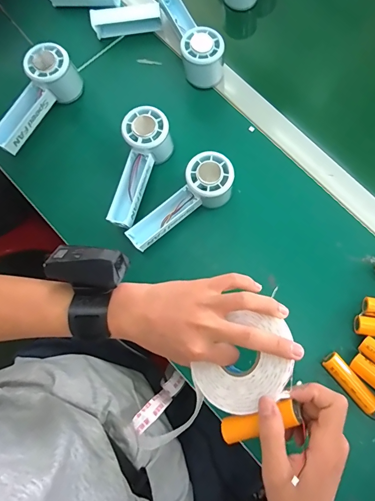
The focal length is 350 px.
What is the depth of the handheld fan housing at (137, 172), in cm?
44.2
